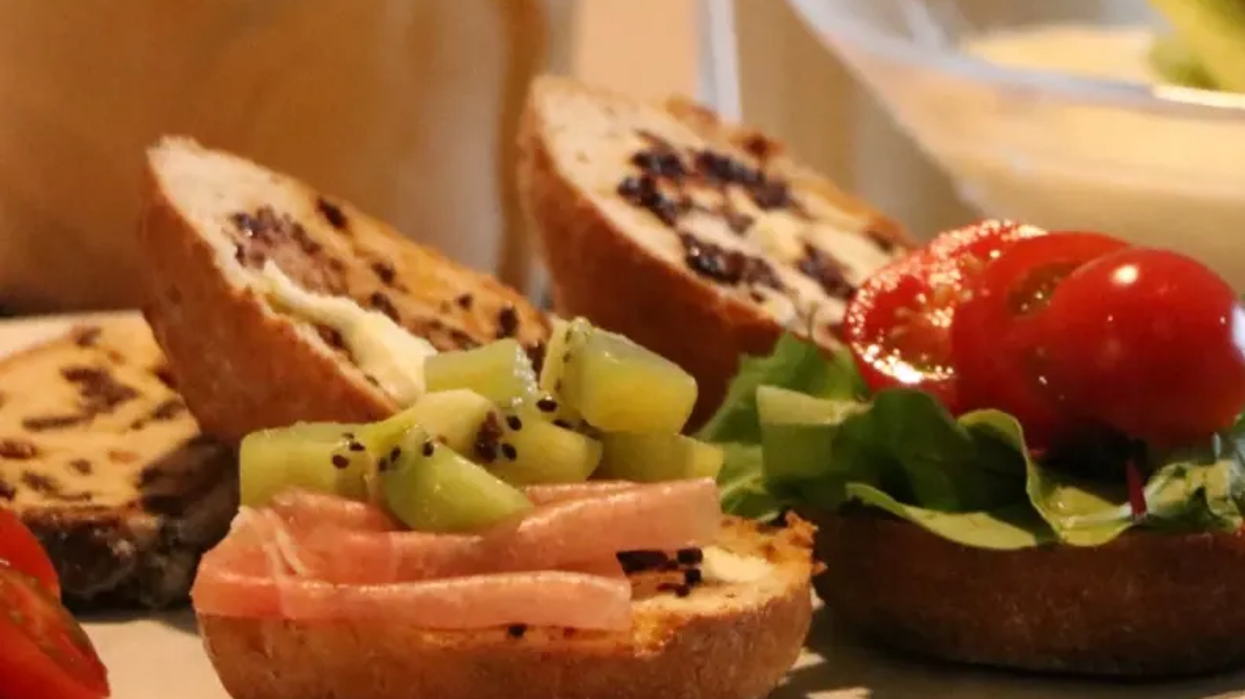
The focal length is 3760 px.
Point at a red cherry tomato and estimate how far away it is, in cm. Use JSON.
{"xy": [1149, 346], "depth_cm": 41.0}
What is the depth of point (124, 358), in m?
0.482
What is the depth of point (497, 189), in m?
0.551
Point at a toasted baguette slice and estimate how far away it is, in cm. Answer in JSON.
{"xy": [535, 671], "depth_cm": 38.2}
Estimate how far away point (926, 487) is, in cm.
42.1
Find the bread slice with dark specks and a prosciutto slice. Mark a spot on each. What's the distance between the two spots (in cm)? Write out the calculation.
Bread slice with dark specks: pixel (319, 258), depth ≈ 46.6 cm
Prosciutto slice: pixel (453, 569), depth ≈ 38.8 cm
Difference in the image plane ≈ 3.9 cm
Depth difference = 46.6 − 38.8 = 7.8 cm
Distance = √(difference in the image plane² + depth difference²) = √(3.9² + 7.8²) = 8.7 cm
